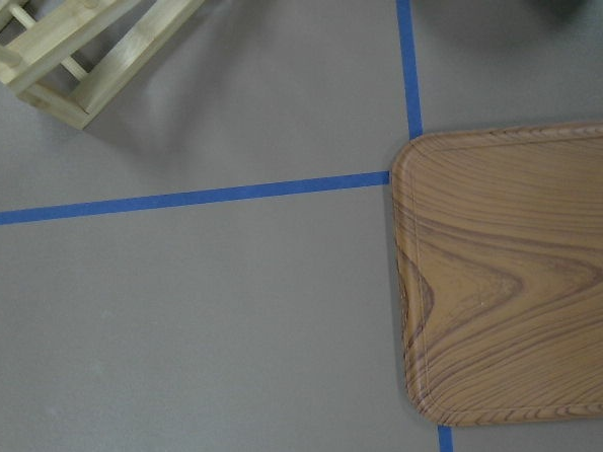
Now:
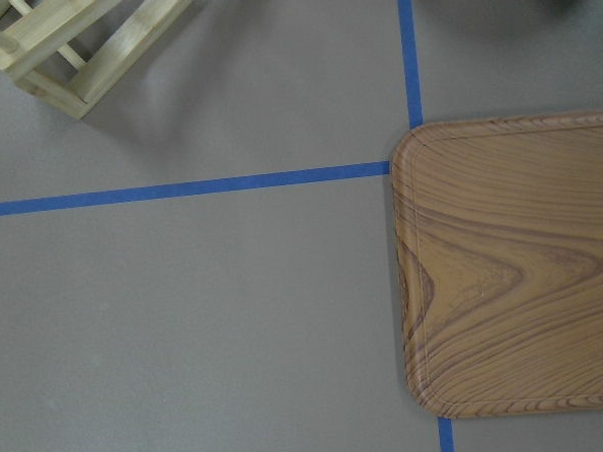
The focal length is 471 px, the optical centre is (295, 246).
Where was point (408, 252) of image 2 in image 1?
[408, 262]
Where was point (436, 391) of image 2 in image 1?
[436, 400]
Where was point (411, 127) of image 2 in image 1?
[411, 137]
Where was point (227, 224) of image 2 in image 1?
[228, 233]
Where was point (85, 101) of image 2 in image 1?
[87, 112]
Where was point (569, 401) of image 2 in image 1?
[568, 410]
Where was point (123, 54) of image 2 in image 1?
[124, 65]
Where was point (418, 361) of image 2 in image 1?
[418, 369]
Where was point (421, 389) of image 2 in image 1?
[421, 397]
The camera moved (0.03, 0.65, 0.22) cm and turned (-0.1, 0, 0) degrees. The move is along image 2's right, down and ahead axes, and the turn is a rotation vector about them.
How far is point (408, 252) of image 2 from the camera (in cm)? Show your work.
Match in image 1: (408, 262)
Lens distortion: small
Without the rotation = (408, 262) rotated by (0.1, 0, 0) degrees = (408, 261)
Disparity in y = 261 - 252 = 9 px, too small to triangulate
Estimated depth: about 34.1 cm
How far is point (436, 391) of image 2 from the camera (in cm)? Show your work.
Match in image 1: (436, 400)
Lens distortion: small
Without the rotation = (436, 400) rotated by (0.1, 0, 0) degrees = (436, 399)
Disparity in y = 399 - 391 = 8 px, too small to triangulate
Estimated depth: about 34.0 cm
